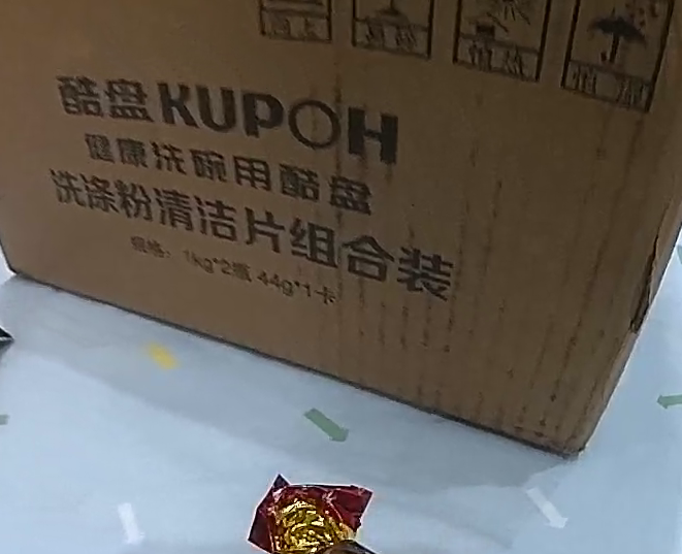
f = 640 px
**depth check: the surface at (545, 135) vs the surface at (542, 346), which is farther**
The surface at (542, 346)

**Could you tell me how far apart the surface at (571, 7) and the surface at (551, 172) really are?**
Approximately 3.5 centimetres

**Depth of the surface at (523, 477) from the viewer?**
Approximately 16.9 centimetres

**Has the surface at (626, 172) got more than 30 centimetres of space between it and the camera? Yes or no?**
No

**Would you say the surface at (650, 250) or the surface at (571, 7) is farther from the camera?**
The surface at (650, 250)

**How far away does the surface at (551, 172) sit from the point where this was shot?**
Approximately 12.4 centimetres

